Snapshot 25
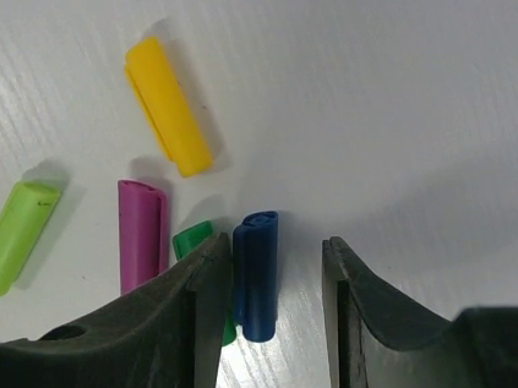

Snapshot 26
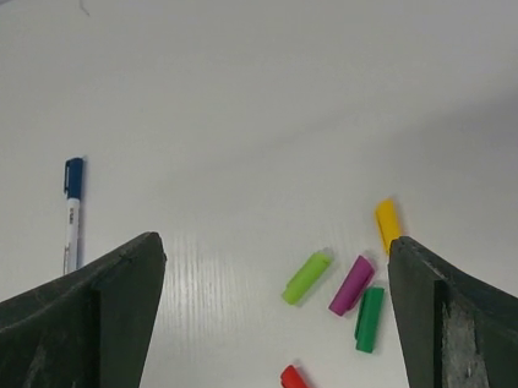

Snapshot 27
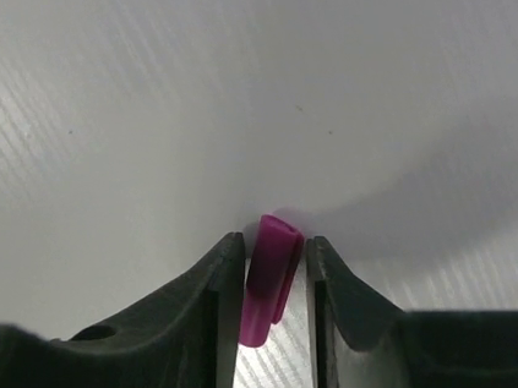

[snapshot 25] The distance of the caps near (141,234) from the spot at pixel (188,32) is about 0.064 m.
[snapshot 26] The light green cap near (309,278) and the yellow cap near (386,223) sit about 0.065 m from each other.
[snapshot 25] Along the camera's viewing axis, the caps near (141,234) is 0.154 m out.
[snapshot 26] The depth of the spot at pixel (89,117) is 0.476 m.
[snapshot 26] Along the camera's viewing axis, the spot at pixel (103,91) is 0.480 m out.
